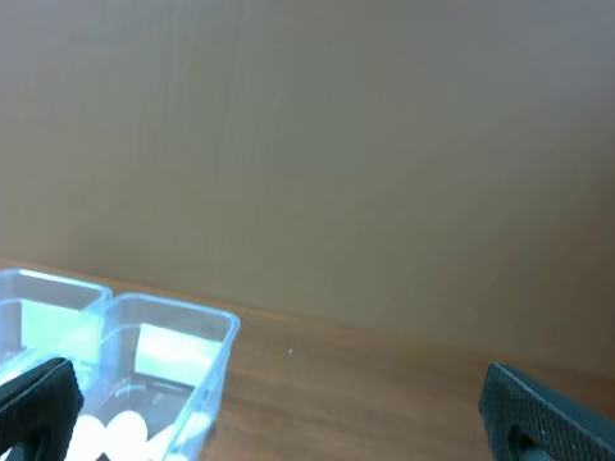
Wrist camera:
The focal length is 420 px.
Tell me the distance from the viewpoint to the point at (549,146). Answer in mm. 557mm or so.
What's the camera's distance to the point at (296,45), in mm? Approximately 545mm.
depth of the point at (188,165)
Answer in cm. About 61.0cm from the camera.
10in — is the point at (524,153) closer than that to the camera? No
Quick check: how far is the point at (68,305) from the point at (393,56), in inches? It comes to 19.1in.
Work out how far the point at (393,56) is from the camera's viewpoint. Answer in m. Close to 0.537m.
